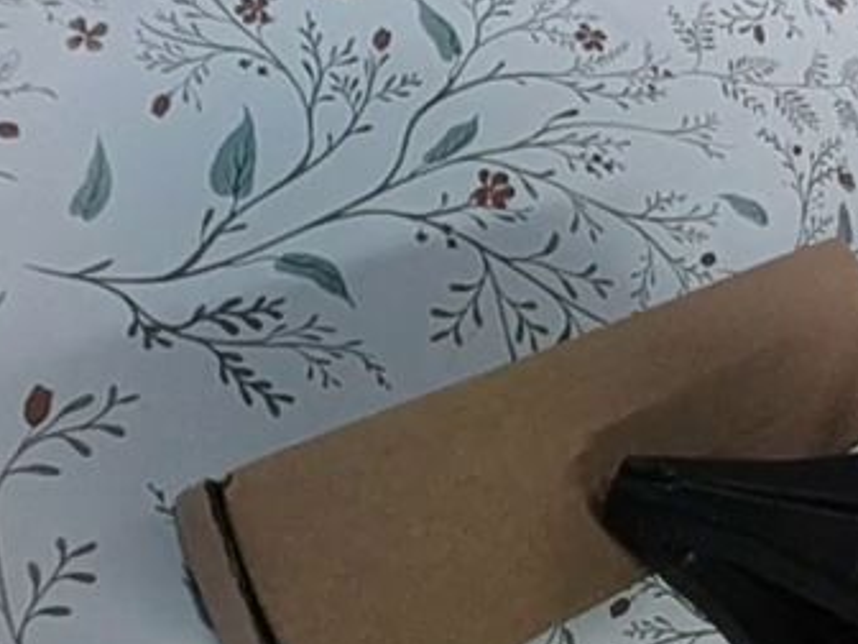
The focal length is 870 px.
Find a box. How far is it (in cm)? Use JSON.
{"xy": [374, 560], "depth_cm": 15.1}
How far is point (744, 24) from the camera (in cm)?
38.1
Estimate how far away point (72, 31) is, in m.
0.25
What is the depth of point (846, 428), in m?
0.20
